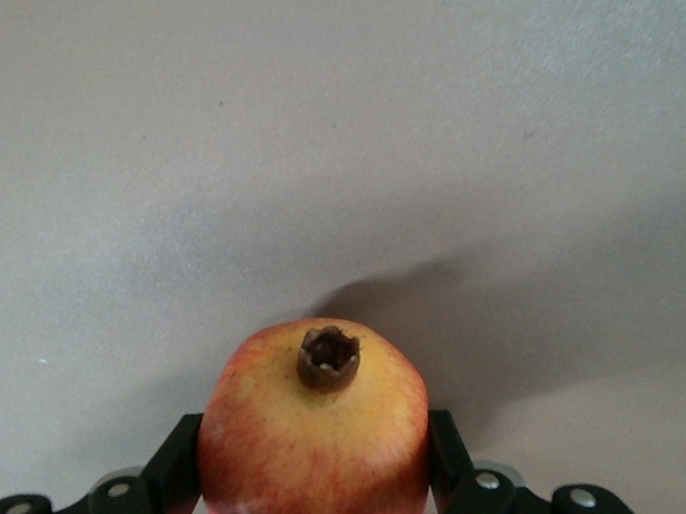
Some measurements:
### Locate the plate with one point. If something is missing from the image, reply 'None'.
None

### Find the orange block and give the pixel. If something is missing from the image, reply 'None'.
None

### Say whether the surface at column 535, row 241 is located less than 10 cm from the camera that shot this. Reply YES or NO.
NO

